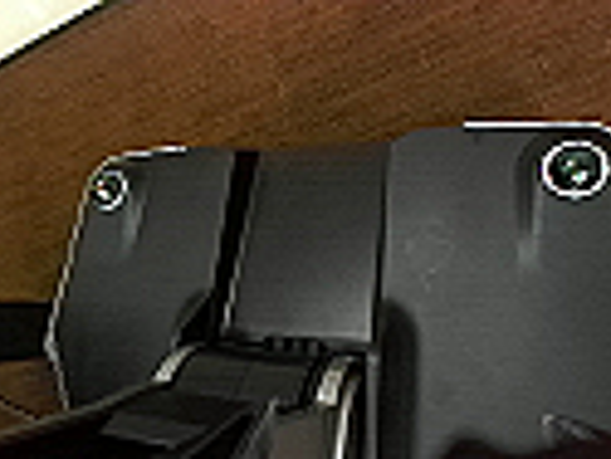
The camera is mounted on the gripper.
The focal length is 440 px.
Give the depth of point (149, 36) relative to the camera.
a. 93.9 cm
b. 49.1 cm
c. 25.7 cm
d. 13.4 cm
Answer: a.
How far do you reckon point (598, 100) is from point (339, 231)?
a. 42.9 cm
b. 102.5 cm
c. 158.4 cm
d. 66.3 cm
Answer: a.
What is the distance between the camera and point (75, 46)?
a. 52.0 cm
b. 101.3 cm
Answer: b.
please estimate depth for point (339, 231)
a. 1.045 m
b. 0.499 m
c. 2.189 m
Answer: b.
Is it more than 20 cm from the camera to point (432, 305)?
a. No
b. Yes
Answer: b.
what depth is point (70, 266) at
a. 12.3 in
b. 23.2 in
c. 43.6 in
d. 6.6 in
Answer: b.
